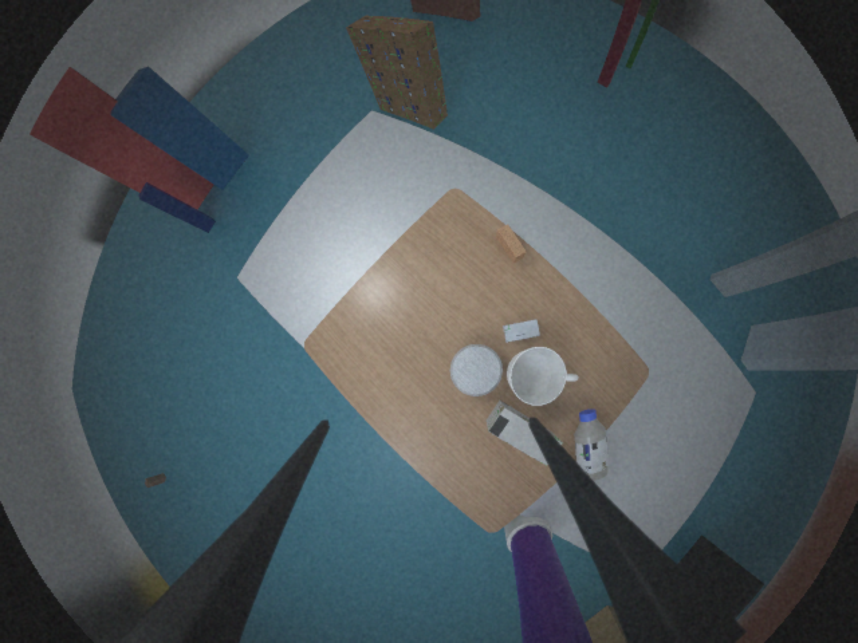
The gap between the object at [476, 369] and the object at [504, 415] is 1.0 in.
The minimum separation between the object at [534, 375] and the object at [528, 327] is 0.8 in.
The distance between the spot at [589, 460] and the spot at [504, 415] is 7.0 in.
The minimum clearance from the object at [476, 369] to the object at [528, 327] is 1.0 in.
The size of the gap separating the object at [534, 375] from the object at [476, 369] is 0.4 in.
